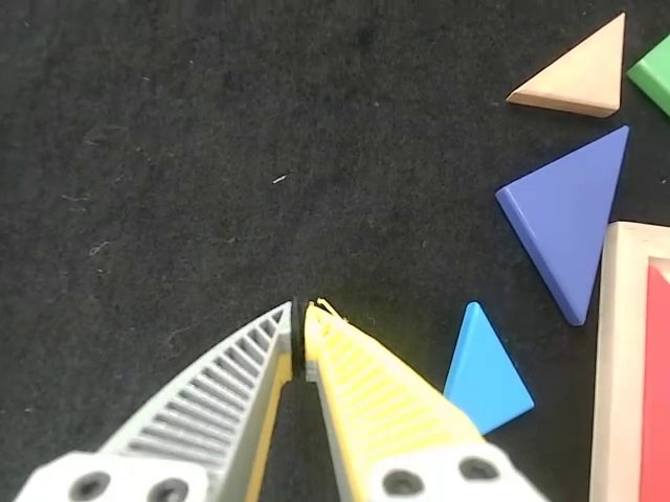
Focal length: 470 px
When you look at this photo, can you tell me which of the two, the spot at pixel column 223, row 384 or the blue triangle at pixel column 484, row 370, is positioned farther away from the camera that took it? The blue triangle at pixel column 484, row 370
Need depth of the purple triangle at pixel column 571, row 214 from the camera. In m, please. Roughly 0.148 m
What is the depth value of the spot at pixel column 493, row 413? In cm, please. Roughly 13.7 cm
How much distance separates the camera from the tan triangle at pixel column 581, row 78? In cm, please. Roughly 15.6 cm
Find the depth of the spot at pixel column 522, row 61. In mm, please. Roughly 165 mm
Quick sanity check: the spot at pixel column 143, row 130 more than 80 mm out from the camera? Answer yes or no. Yes
